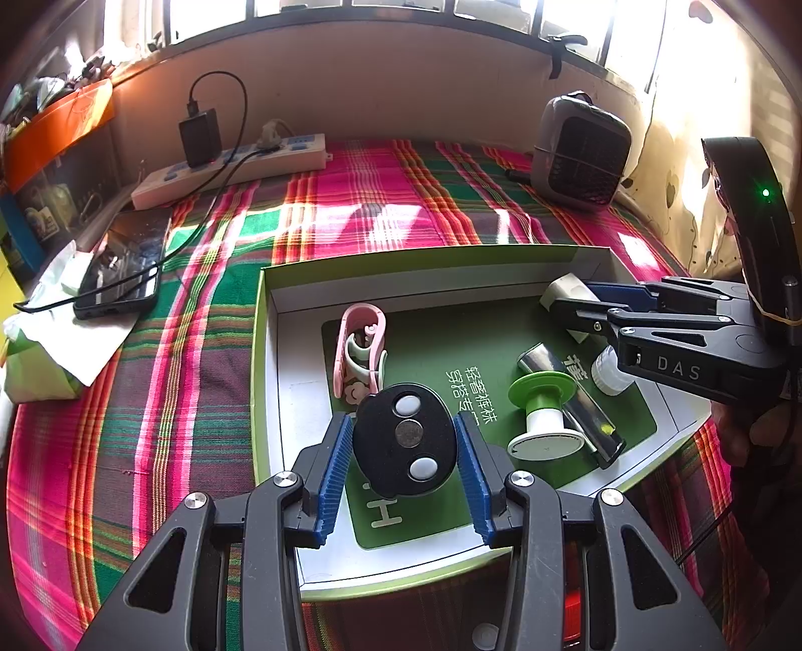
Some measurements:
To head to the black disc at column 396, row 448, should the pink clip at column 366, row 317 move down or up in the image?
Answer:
Down
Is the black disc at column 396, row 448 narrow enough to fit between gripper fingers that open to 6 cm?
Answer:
Yep
